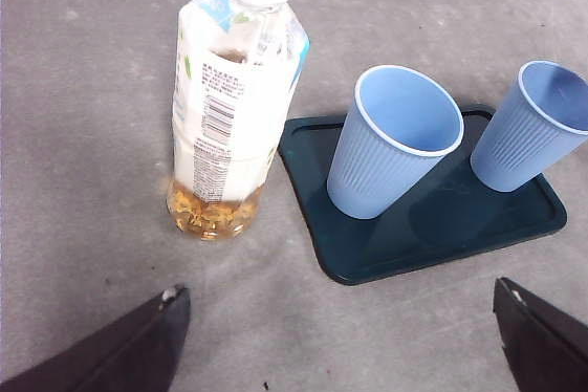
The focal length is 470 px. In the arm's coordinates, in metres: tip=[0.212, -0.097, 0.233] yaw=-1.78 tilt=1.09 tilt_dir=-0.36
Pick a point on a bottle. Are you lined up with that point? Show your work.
Bottle: pixel (243, 44)
Where the gripper would land if it went straight down: below the image
Gap right in the image ≈ -0.042 m
Gap up in the image ≈ 0.135 m
Image right, in the arm's axes = (cos(yaw), sin(yaw)) = (cos(-1.78), sin(-1.78)) = (-0.208, -0.978)
Image up, in the arm's axes = (-sin(yaw), cos(yaw)) = (0.978, -0.208)
Move = gap right × image right + gap up × image up = -0.042 × (-0.208, -0.978) + 0.135 × (0.978, -0.208) = (0.141, 0.013) m
New position = tip + move = (0.212, -0.097) + (0.141, 0.013) = (0.353, -0.084) m
Distance to move = √(0.141² + 0.013²) = 0.142 m
Lined up (within 0.02 m)? 0.142 ≥ 0.02, so no
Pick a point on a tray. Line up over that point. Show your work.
Tray: pixel (451, 217)
Where the gripper would land if it went straight down: below the image
Gap right in the image ≈ 0.154 m
Gap up in the image ≈ 0.195 m
Image right, in the arm's axes = (cos(yaw), sin(yaw)) = (cos(-1.78), sin(-1.78)) = (-0.208, -0.978)
Image up, in the arm's axes = (-sin(yaw), cos(yaw)) = (0.978, -0.208)
Move = gap right × image right + gap up × image up = 0.154 × (-0.208, -0.978) + 0.195 × (0.978, -0.208) = (0.159, -0.191) m
New position = tip + move = (0.212, -0.097) + (0.159, -0.191) = (0.371, -0.288) m
Distance to move = √(0.159² + (-0.191)²) = 0.249 m
Already lined up (within 0.02 m)? 0.249 ≥ 0.02, so no
